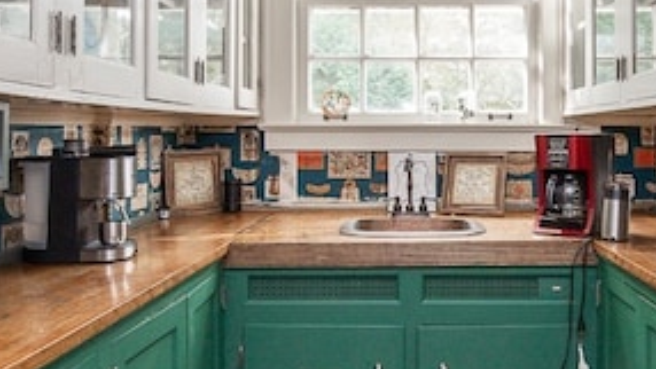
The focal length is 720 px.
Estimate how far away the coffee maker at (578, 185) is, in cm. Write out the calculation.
Opposite edges: (573, 133), (574, 236)
Real span ≈ 34.4 cm
Apparent span = √((574 − 573)² + (236 − 133)²) = 103 px
Distance = focal length × real span ÷ apparent span = 720 × 34.4 ÷ 103 = 240.5 cm
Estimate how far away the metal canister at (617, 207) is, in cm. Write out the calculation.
Opposite edges: (617, 179), (613, 242)
Real span ≈ 19.9 cm
Apparent span = √((617 − 613)² + (242 − 179)²) = 63 px
Distance = focal length × real span ÷ apparent span = 720 × 19.9 ÷ 63 = 227.4 cm
